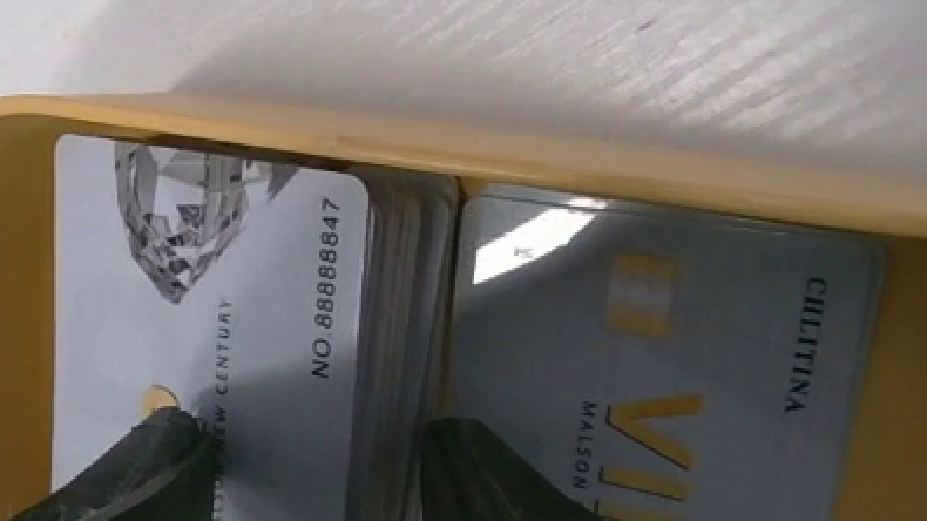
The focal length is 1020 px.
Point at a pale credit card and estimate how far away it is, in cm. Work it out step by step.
Pixel: (662, 327)
Endpoints: (452, 348), (847, 431)
Apparent span = √((847 − 452)² + (431 − 348)²) = 404 px
Physical span ≈ 5.4 cm
Distance = focal length × physical span ÷ apparent span = 1020 × 5.4 ÷ 404 = 13.6 cm
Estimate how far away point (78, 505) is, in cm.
10.4
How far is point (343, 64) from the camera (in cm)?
16.1
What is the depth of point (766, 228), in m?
0.131
